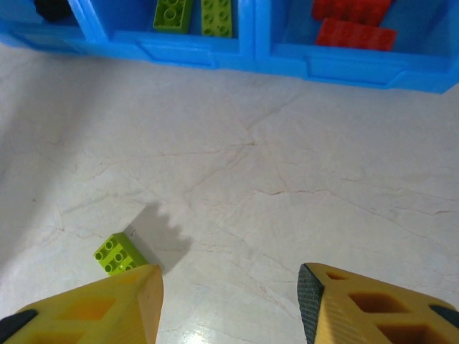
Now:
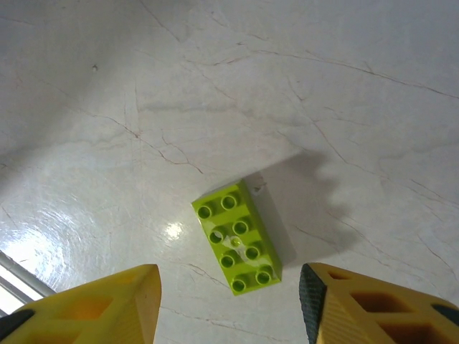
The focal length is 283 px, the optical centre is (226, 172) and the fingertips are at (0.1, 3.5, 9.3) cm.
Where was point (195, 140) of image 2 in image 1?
[93, 220]
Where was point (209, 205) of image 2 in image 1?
[101, 251]
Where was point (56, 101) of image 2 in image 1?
[16, 226]
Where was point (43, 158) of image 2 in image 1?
[12, 265]
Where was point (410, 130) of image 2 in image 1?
[191, 175]
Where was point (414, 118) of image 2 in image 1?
[190, 168]
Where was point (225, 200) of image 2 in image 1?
[107, 244]
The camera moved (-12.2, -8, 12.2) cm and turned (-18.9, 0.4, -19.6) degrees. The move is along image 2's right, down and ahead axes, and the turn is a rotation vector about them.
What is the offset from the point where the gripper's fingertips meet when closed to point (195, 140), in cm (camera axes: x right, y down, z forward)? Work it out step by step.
Same point in image 1: (93, 220)
Lens distortion: small
Without the rotation = (93, 220) rotated by (18.9, -0.4, 19.6) degrees = (95, 78)
Parallax in x = 95 − 195 = -100 px
Pixels from centre = 95 − 226 = -131 px
Depth = (focal length × move right − pixels from centre × move ahead) / parallax = (283 × (-12.2) − (-131) × 12.2) / (-100) = (-3452.6 − (-1598.2)) / (-100) = -1854.4 / (-100) = 18.5 cm
Right of the camera = (x − centre x) × depth / focal length = (195 − 226) × 18.5 / 283 = -2.0 cm
Down from the camera = (y − centre y) × depth / focal length = (140 − 172) × 18.5 / 283 = -2.1 cm
From the fingertips = (right, down, depth) − fingertips = (-2.0, -2.1, 18.5) − (0.1, 3.5, 9.3) = (-2.1, -5.6, 9.2) cm
Between the fingers? no
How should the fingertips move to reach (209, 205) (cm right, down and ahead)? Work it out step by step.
Same point in image 1: (101, 251)
Lens distortion: small
Without the rotation = (101, 251) rotated by (18.9, -0.4, 19.6) degrees = (97, 111)
Parallax in x = 97 − 209 = -112 px
Pixels from centre = 97 − 226 = -129 px
Depth = (focal length × move right − pixels from centre × move ahead) / parallax = (283 × (-12.2) − (-129) × 12.2) / (-112) = (-3452.6 − (-1573.8)) / (-112) = -1878.8 / (-112) = 16.8 cm
Right of the camera = (x − centre x) × depth / focal length = (209 − 226) × 16.8 / 283 = -1.0 cm
Down from the camera = (y − centre y) × depth / focal length = (205 − 172) × 16.8 / 283 = 2.0 cm
From the fingertips = (right, down, depth) − fingertips = (-1.0, 2.0, 16.8) − (0.1, 3.5, 9.3) = (-1.1, -1.5, 7.5) cm
Between the fingers? no
